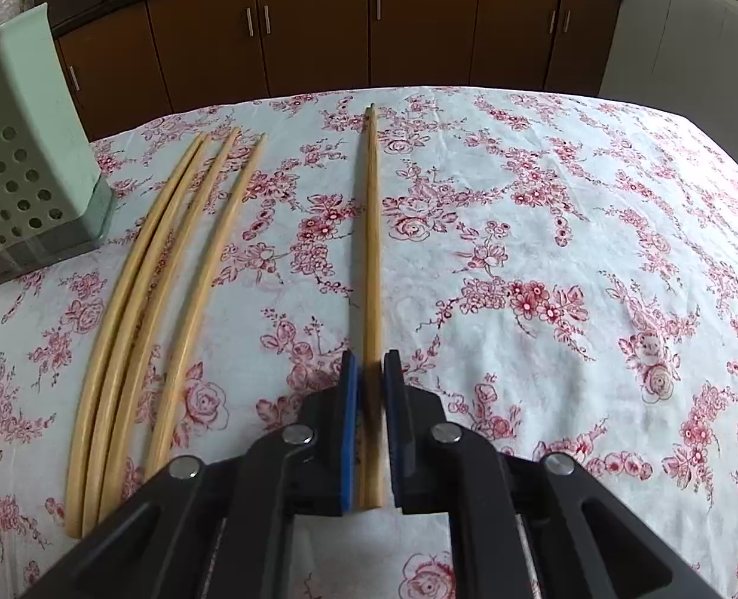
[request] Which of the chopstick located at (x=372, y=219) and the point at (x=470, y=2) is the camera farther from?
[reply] The point at (x=470, y=2).
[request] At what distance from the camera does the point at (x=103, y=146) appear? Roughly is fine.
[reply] 23 centimetres.
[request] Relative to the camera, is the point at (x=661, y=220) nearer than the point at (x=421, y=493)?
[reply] No.
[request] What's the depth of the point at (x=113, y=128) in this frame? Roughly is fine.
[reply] 103 centimetres.
